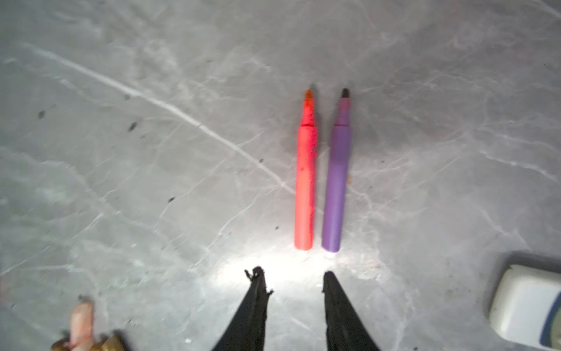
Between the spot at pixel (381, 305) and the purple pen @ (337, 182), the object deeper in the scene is the spot at pixel (381, 305).
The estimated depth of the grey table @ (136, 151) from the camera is 18.5 cm.
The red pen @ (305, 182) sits 15.2 cm from the camera.
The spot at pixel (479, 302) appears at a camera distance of 16.3 cm.
